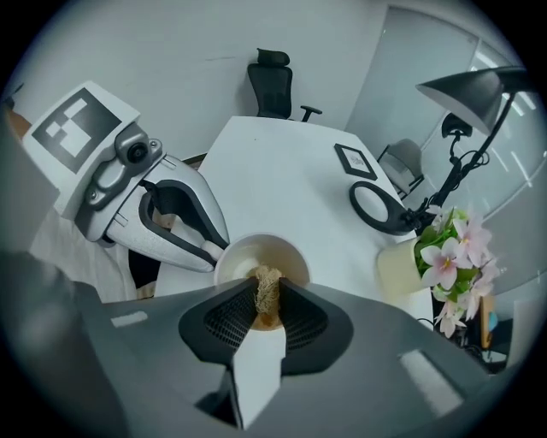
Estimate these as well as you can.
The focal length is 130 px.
I'd like the distance from the camera to the scrubber at (x=266, y=279).
[A] 6 cm [B] 10 cm

B

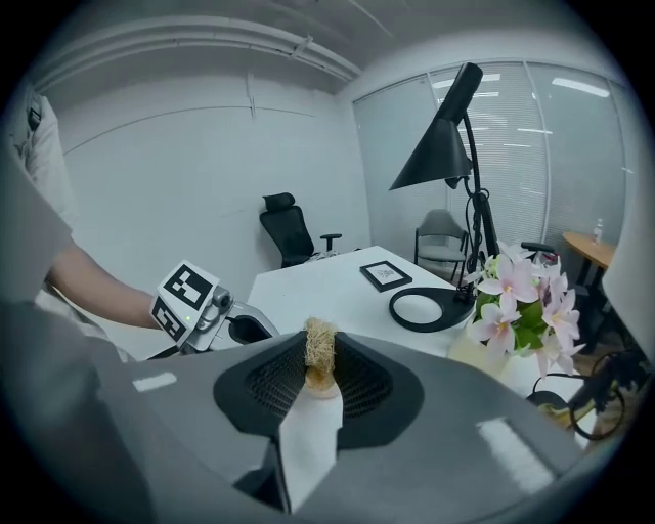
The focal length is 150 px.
I'd like the distance from the camera to the straw-coloured loofah scrubber at (x=319, y=349).
[A] 31 cm [B] 17 cm [C] 54 cm [D] 10 cm

D

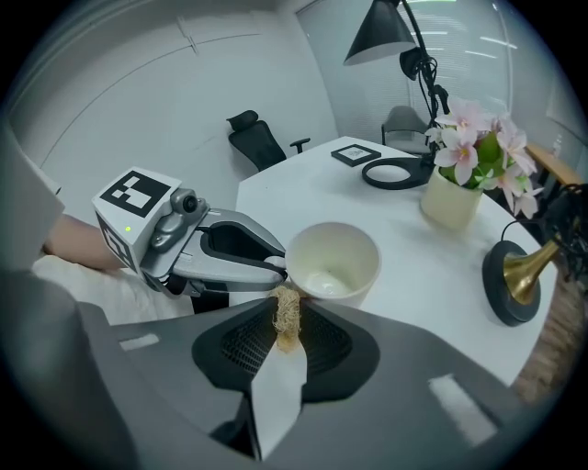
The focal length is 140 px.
I'd like the distance from the camera to the spot at pixel (x=418, y=277).
[A] 14 cm [B] 23 cm

A

